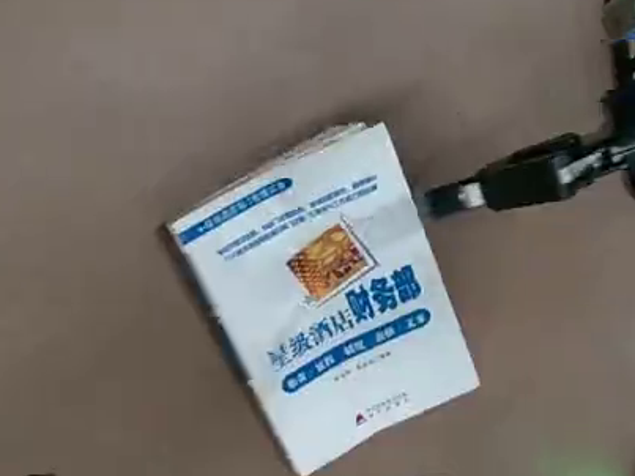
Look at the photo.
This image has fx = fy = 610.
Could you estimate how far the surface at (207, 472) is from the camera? around 45.2 centimetres
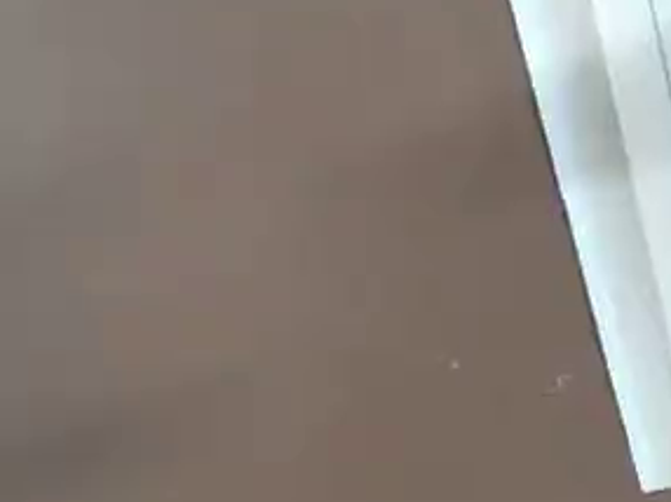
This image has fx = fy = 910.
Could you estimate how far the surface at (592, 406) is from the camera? around 37.5 centimetres
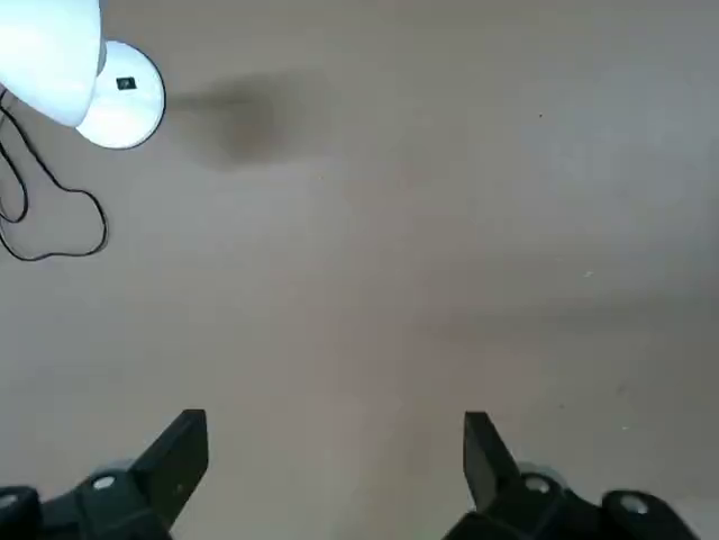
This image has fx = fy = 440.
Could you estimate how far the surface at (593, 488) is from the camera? around 63.9 centimetres
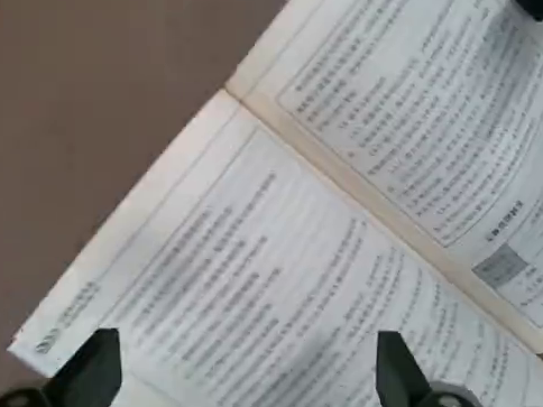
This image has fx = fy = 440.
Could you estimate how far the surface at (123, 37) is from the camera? around 20.6 centimetres
